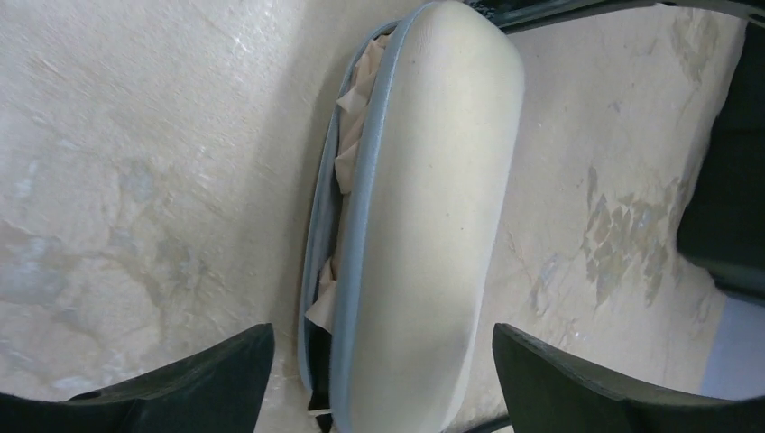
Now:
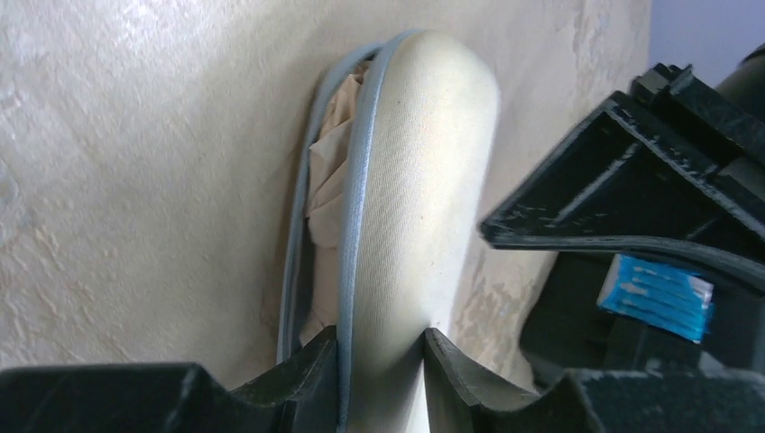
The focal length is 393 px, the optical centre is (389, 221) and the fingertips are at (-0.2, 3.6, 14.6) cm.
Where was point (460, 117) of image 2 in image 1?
[478, 77]
